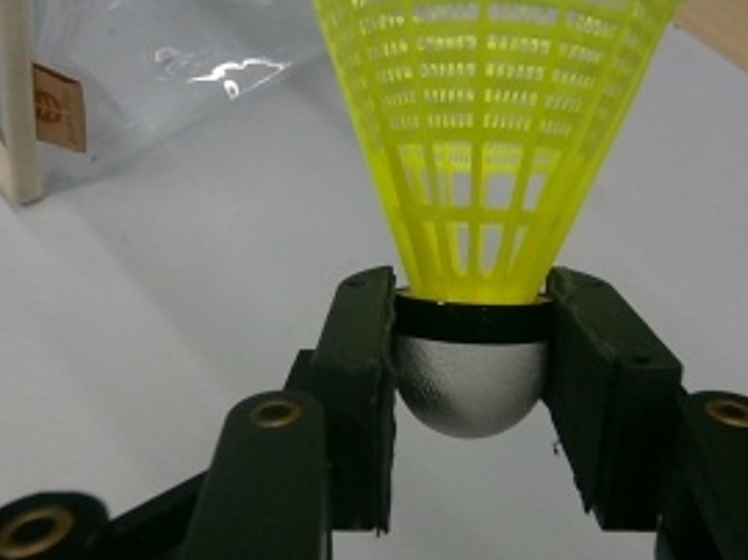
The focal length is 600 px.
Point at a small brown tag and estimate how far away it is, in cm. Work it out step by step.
Pixel: (59, 109)
Edge pixels: (37, 108), (84, 108)
Size in the image = 84 - 37 = 47 px
True size: about 1.8 cm
Distance = focal length * true size / size in the image = 600 * 1.8 / 47 = 23.0 cm
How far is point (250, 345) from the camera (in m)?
0.23
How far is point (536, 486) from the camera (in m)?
0.21
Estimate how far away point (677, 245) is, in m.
0.26
